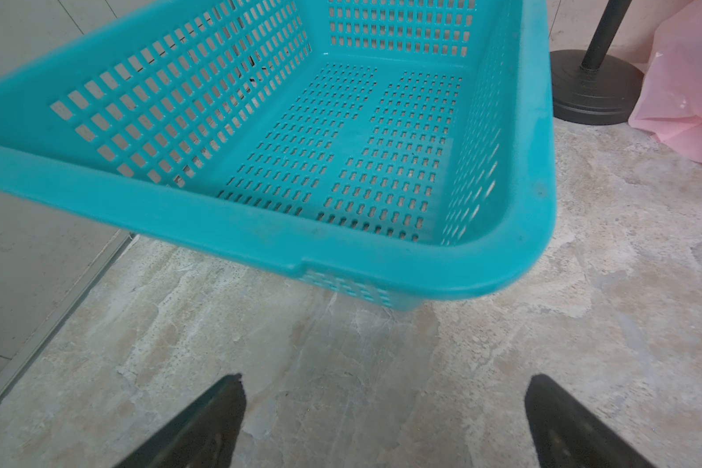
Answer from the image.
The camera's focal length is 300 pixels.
Query: How far off are the gripper fingertips from the teal basket located at [388, 258] in cm? Number only.
Result: 4.6
